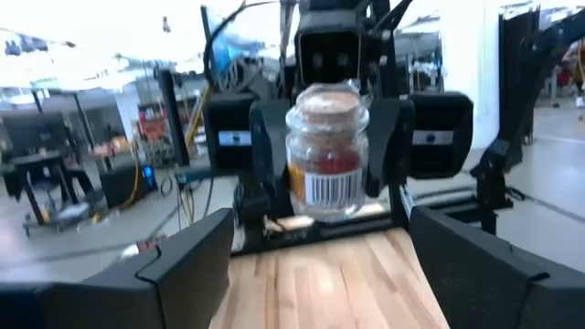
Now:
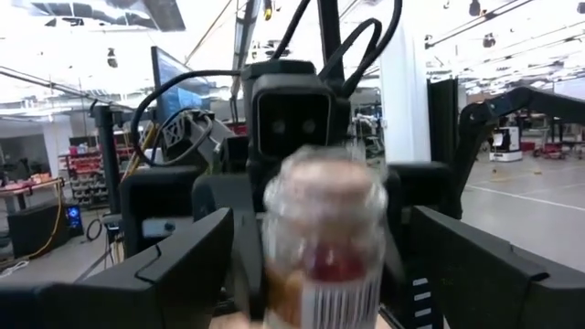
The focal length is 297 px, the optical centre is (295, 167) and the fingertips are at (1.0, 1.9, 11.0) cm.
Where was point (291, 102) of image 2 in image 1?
[326, 39]
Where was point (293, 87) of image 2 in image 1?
[328, 26]
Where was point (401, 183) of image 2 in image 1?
[415, 110]
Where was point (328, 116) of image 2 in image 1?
[359, 51]
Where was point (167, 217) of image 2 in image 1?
[234, 130]
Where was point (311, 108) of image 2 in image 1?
[344, 43]
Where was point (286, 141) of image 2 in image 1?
[323, 72]
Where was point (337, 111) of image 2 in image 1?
[368, 46]
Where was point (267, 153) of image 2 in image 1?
[307, 83]
